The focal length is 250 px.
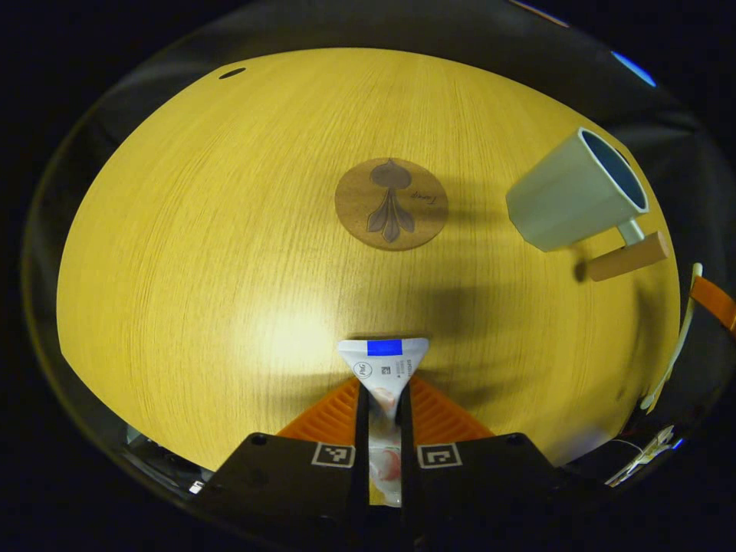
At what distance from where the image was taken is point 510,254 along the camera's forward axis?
163 mm

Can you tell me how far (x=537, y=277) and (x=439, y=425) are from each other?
148 mm

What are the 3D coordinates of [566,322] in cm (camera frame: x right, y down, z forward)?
(16.4, 4.3, 15.1)

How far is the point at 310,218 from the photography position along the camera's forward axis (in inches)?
6.30

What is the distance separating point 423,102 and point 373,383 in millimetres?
303

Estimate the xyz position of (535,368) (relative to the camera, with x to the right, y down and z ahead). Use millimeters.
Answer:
(126, 80, 142)

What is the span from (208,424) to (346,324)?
0.15 m

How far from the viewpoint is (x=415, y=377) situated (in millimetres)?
134

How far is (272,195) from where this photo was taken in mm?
162

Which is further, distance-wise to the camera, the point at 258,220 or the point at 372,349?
the point at 258,220

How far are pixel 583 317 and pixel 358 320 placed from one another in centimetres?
19.5

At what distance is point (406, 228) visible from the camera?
161mm

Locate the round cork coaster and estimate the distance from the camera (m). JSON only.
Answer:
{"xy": [392, 203], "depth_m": 0.165}

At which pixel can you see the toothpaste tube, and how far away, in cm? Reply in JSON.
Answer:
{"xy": [385, 368], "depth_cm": 12.2}

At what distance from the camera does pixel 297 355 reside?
0.14 m

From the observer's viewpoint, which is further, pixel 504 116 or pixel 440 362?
pixel 504 116

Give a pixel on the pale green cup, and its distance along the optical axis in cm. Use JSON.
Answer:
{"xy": [576, 199], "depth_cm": 10.2}

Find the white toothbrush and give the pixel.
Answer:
(687, 319)

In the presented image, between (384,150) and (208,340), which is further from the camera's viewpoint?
(384,150)

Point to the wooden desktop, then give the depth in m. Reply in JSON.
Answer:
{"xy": [204, 253], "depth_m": 0.149}

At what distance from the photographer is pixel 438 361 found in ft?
0.47

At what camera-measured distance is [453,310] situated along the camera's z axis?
15.1 centimetres
